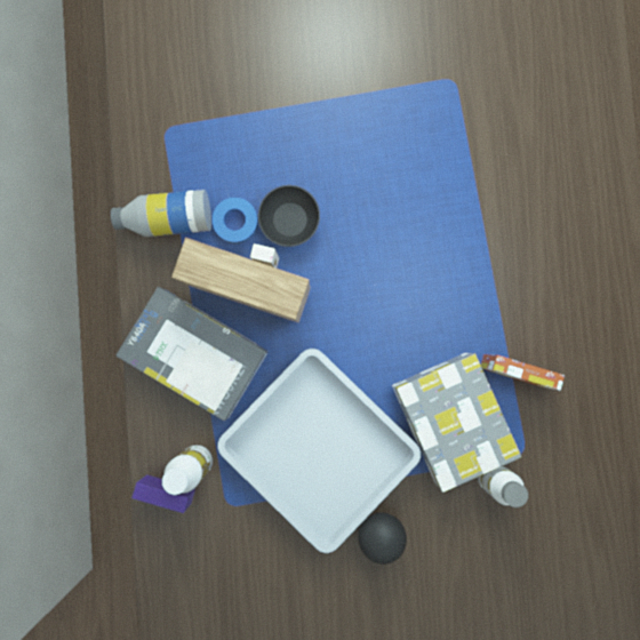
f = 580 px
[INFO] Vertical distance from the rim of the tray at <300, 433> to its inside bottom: 1.3 inches
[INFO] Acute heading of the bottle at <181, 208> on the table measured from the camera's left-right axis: 5 degrees
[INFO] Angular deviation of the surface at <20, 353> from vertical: 0 degrees
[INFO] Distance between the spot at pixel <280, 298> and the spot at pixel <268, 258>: 2.6 inches
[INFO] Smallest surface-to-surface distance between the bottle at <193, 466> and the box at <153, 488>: 0.6 inches
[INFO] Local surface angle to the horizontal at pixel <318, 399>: 0 degrees
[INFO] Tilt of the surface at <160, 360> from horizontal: 0 degrees
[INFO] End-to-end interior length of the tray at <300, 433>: 7.9 inches
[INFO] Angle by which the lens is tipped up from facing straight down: 2 degrees
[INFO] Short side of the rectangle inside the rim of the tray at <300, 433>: 7.0 inches
